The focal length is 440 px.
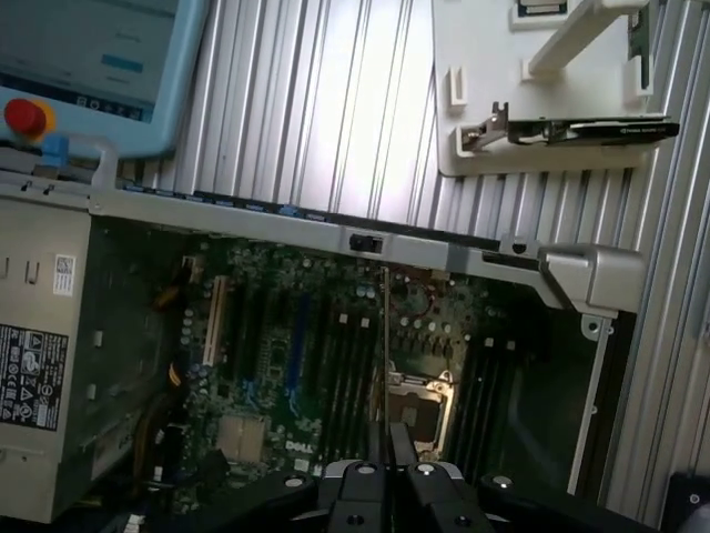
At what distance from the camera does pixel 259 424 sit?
427 mm

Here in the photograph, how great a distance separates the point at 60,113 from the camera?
397 mm

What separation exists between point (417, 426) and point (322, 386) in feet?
0.329

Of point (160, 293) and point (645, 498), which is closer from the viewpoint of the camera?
point (160, 293)

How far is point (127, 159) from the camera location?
1.321 feet

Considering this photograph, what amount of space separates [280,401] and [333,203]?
201 millimetres

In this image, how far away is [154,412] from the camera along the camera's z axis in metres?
0.348

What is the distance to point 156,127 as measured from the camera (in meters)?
0.395

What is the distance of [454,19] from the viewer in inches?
16.24

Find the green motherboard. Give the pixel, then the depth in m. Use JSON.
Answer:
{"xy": [277, 332], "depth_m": 0.424}

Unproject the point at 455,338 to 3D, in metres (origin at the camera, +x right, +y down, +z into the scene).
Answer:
(0.097, 0.064, 0.418)

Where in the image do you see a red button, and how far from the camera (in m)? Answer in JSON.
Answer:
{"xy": [27, 114], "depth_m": 0.386}

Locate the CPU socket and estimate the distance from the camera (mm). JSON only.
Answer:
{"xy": [417, 394], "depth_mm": 420}

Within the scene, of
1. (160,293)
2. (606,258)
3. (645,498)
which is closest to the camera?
(606,258)

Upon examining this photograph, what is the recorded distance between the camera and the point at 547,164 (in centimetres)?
41.8

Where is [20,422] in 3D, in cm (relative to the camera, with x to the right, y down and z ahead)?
(-21.7, 9.8, 28.1)

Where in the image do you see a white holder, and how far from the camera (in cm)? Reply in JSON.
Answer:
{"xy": [476, 100], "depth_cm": 41.5}

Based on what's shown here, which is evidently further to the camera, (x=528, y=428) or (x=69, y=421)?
(x=528, y=428)

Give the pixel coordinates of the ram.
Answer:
(384, 332)

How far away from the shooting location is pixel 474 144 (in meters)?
0.376

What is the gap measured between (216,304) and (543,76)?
37.6cm

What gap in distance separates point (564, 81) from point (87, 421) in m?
0.493
